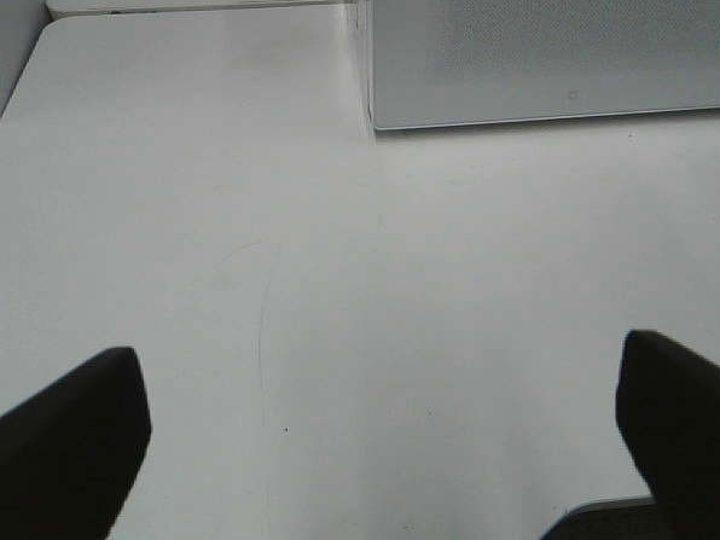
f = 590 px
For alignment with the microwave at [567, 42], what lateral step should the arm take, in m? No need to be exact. right: 0.15 m
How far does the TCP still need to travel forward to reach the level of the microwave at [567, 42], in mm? about 412 mm
